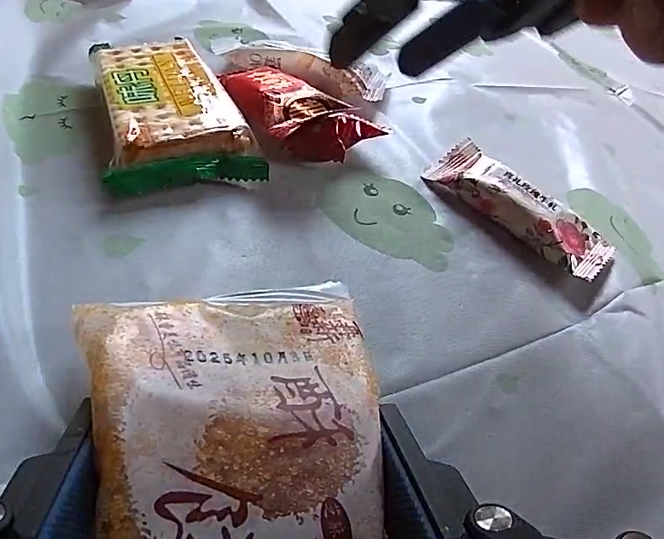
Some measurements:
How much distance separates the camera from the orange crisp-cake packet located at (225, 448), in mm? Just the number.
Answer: 92
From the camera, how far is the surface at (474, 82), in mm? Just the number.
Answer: 317
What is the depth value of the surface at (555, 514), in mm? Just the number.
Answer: 121
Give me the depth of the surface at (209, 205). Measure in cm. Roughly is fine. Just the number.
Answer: 18
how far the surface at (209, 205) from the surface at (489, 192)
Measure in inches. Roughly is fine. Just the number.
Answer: 4
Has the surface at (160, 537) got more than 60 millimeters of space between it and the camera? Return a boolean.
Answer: true
